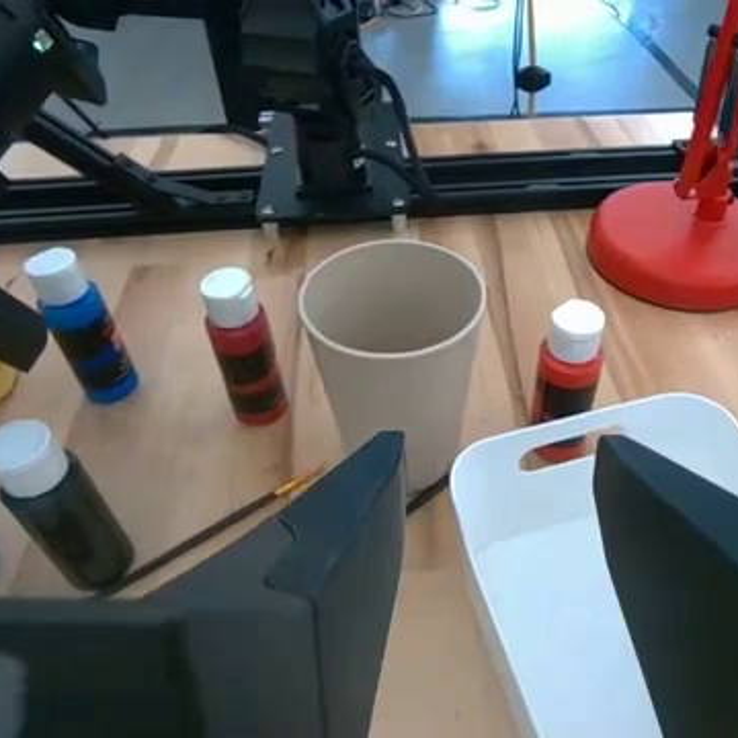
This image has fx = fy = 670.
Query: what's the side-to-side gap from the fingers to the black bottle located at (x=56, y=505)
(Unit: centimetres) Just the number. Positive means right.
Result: -18.1
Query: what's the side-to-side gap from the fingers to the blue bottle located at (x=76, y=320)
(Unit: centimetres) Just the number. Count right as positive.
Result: -22.4
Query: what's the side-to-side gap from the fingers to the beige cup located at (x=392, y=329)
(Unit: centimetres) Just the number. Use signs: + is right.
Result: -4.2
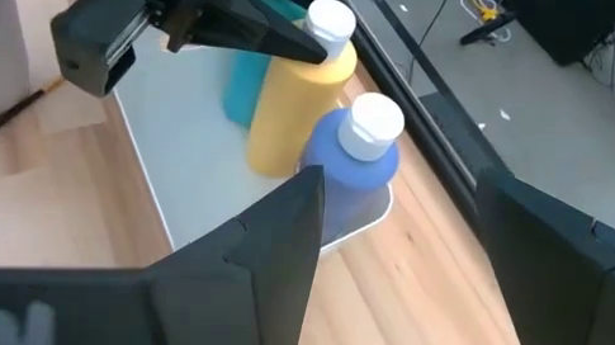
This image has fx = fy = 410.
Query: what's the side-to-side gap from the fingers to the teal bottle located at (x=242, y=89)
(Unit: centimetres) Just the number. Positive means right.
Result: -11.3
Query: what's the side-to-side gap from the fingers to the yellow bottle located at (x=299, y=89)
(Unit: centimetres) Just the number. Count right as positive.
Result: -5.2
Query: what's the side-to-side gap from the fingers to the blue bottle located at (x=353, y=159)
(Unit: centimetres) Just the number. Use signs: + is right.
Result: -1.9
